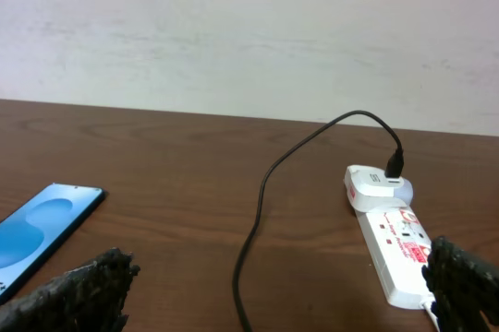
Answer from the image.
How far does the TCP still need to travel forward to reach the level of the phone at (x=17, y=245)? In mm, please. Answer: 151 millimetres
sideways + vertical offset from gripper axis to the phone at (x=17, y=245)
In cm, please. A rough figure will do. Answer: left: 24 centimetres, then down: 12 centimetres
